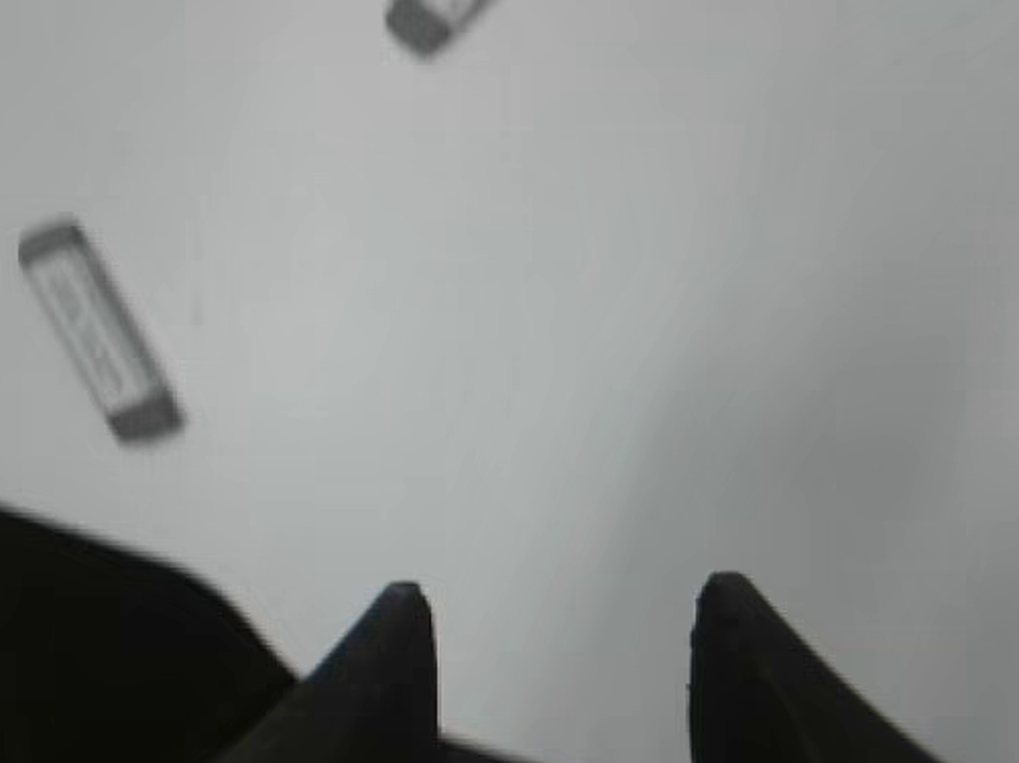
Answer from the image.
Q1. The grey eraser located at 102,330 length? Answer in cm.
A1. 5.9 cm

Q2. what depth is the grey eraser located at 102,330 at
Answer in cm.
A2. 25.1 cm

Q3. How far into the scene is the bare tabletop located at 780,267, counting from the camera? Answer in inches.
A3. 10.6 in

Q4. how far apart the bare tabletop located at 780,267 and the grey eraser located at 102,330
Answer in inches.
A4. 6.9 in

